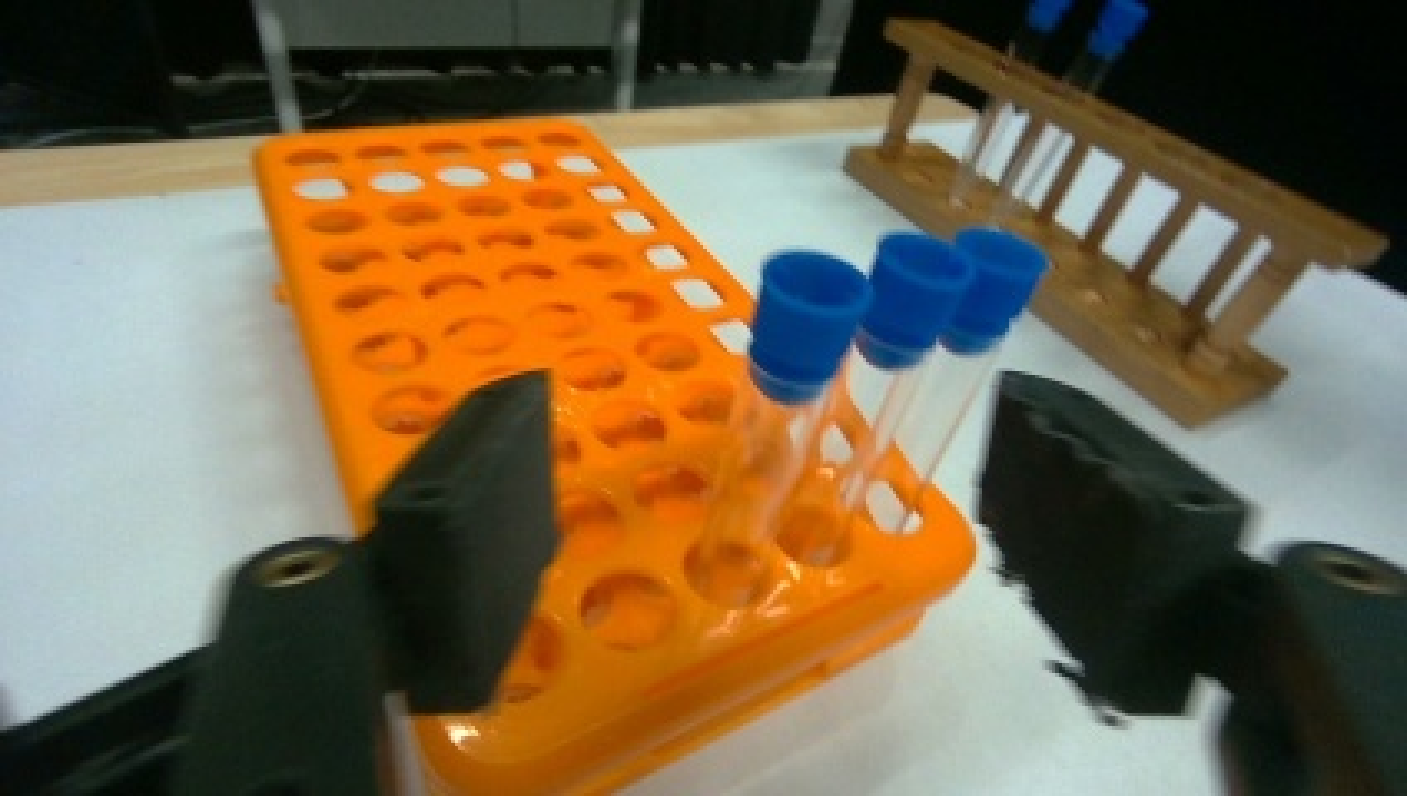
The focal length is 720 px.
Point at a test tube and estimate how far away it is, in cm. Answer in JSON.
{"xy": [814, 300], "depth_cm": 10.8}
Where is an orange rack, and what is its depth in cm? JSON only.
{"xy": [486, 257], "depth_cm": 21.9}
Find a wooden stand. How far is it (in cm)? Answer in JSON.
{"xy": [1169, 349], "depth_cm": 31.2}
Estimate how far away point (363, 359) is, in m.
0.18
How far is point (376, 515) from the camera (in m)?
0.07
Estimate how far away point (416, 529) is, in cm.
6.7
